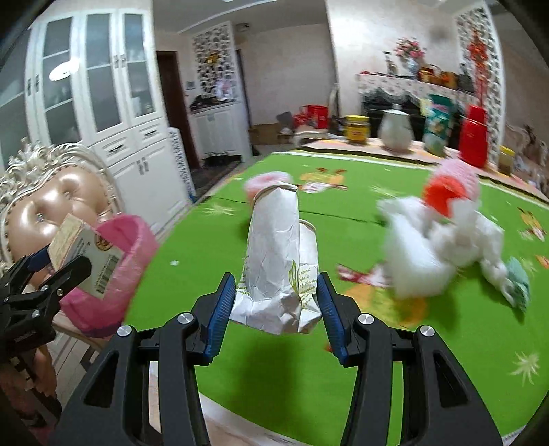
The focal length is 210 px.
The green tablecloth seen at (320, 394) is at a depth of 0.13m.
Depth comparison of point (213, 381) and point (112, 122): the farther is point (112, 122).
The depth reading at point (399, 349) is 0.06m.
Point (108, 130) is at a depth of 1.04m.
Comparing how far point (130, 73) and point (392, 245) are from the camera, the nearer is point (392, 245).
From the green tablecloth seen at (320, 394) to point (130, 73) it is 2.06m.
